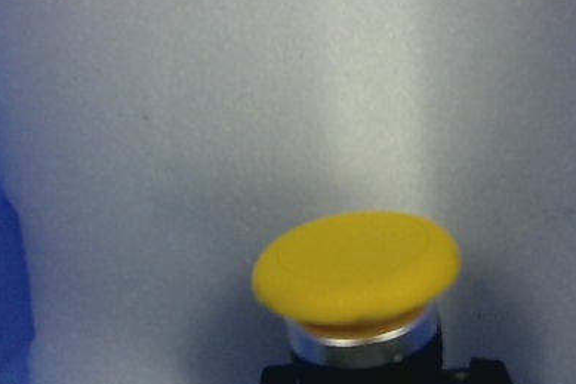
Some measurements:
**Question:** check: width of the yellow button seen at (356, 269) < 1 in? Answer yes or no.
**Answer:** No.

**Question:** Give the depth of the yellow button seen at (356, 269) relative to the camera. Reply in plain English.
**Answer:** Estimated at 5.4 in.

